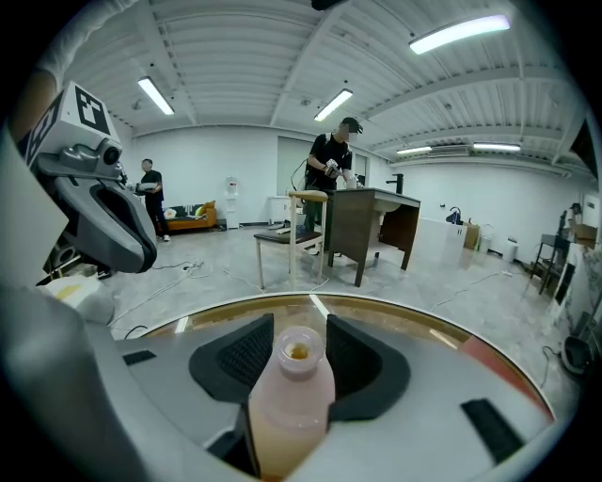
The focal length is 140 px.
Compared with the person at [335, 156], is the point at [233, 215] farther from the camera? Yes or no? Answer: Yes
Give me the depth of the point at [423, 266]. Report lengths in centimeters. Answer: About 149.3 cm
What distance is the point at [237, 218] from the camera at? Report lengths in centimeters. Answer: About 339.3 cm
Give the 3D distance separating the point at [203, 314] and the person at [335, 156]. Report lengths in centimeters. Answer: About 167.7 cm
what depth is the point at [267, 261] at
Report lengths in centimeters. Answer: About 161.4 cm
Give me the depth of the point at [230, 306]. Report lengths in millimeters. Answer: About 222 mm
